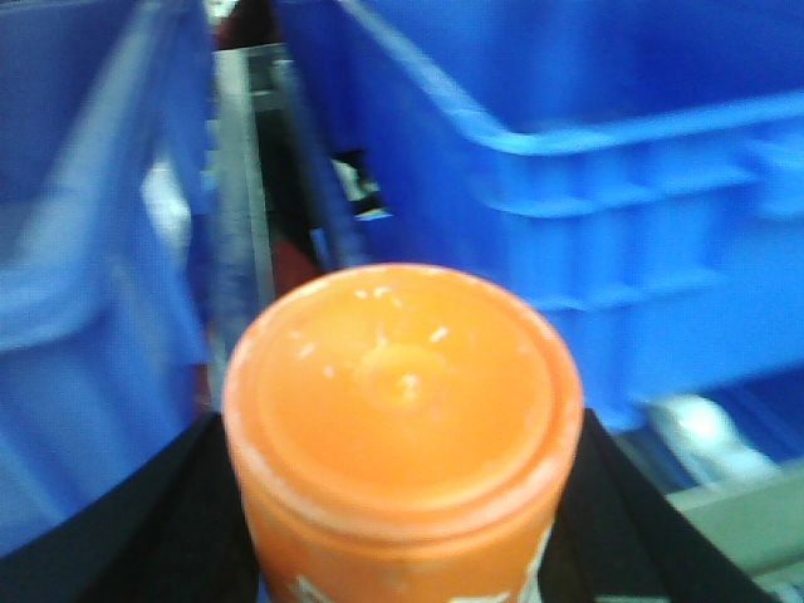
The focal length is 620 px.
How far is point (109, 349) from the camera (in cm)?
19.5
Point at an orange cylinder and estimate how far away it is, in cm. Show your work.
Position in the image: (403, 402)
Edges: (228, 433), (578, 433)
Size in the image = 578 - 228 = 350 px
Real size: about 4.5 cm
Depth = focal length * real size / size in the image = 620 * 4.5 / 350 = 8.0 cm
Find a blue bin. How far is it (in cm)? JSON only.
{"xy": [598, 153], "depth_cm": 22.1}
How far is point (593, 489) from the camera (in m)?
0.083
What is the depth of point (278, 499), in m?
0.073
